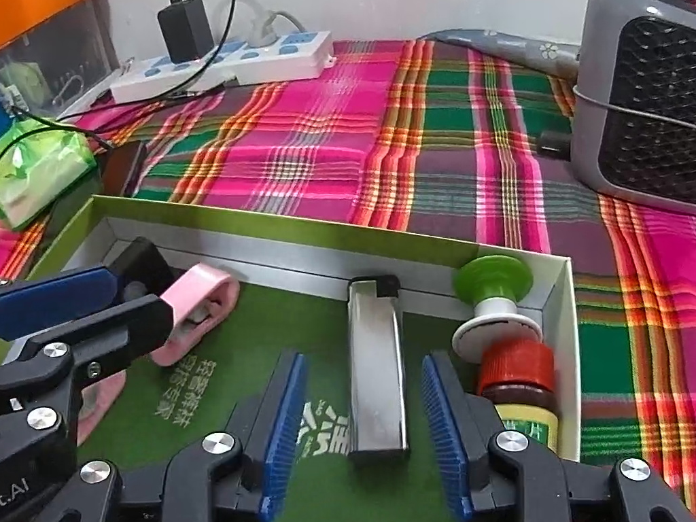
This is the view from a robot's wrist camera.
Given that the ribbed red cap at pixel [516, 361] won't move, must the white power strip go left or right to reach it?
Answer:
right
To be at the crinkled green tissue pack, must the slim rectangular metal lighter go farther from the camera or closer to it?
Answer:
farther
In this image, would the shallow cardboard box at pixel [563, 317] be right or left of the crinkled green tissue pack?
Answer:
right
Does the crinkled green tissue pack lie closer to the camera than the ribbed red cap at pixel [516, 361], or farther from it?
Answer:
farther
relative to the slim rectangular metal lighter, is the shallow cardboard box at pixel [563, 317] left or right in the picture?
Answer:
right
